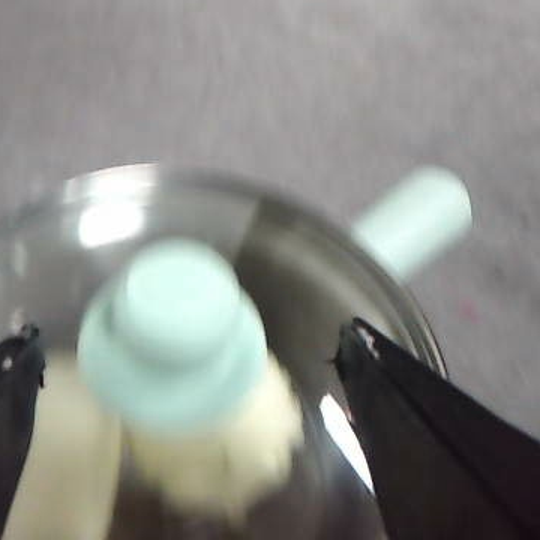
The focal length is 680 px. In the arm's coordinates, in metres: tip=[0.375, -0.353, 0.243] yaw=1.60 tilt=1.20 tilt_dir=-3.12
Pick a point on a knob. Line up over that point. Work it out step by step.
Knob: at (170, 330)
Going straight down, the gripper lands at: (192, 442)
Offset right in the image ≈ -0.005 m
Offset up in the image ≈ 0.014 m
Image right, in the arm's axes = (cos(yaw), sin(yaw)) = (cos(1.60), sin(1.60)) = (-0.029, 1.000)
Image up, in the arm's axes = (-sin(yaw), cos(yaw)) = (-1.000, -0.029)
Move = offset right × image right + offset up × image up = -0.005 × (-0.029, 1.000) + 0.014 × (-1.000, -0.029) = (-0.014, -0.005) m
Goal = tip + move = (0.375, -0.353) + (-0.014, -0.005) = (0.361, -0.358) m
Distance to move = √((-0.014)² + (-0.005)²) = 0.015 m
Lined up already (within 0.02 m)? 0.015 < 0.02, so yes
